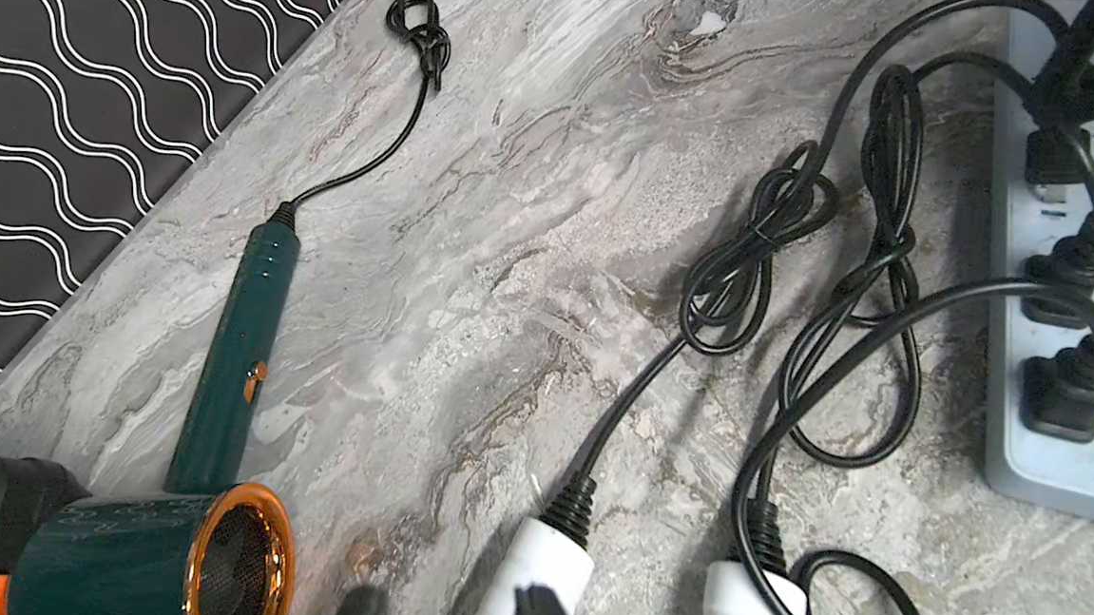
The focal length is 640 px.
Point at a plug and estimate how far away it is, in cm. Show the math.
Location: (1071, 378)
Edges: (1054, 437), (1077, 345)
Apparent size = sqrt((1077 - 1054)^2 + (437 - 345)^2) = 95 px
Actual size ≈ 3.2 cm
Depth = focal length * actual size / apparent size = 640 * 3.2 / 95 = 21.6 cm
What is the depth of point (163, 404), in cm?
40.1
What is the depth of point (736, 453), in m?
0.279
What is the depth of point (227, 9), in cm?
53.5
